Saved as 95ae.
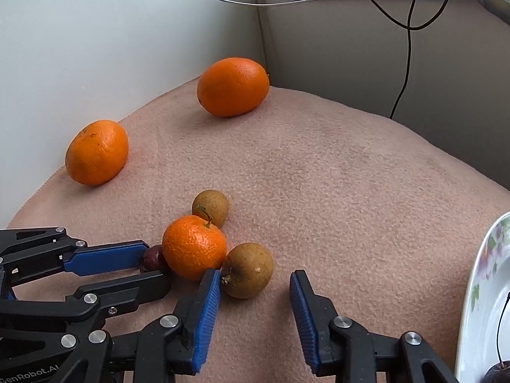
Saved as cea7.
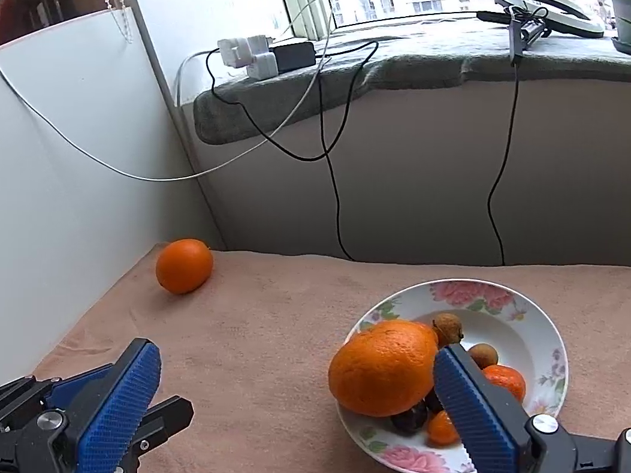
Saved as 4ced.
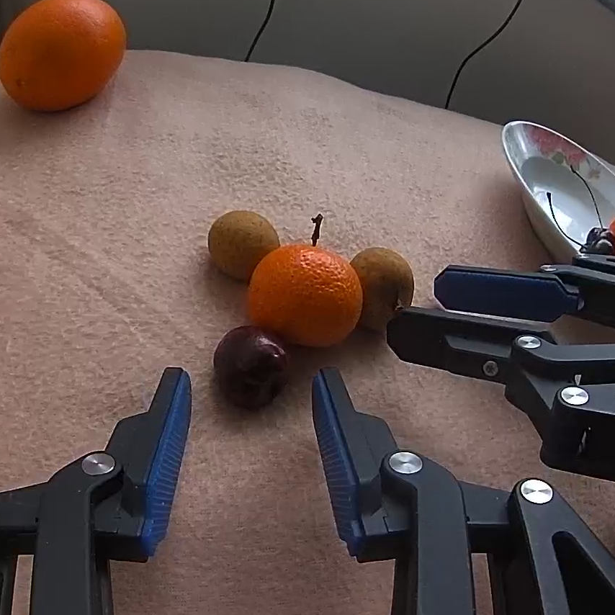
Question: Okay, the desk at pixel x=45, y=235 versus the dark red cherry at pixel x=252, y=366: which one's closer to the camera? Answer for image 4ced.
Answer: The dark red cherry, I think.

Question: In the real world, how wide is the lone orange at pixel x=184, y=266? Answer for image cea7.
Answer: Something like 2.9 in.

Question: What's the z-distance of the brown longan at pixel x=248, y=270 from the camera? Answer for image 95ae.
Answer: The camera is 4.4 in from the brown longan at pixel x=248, y=270.

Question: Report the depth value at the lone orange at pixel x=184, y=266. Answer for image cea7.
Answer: Approximately 17.1 in.

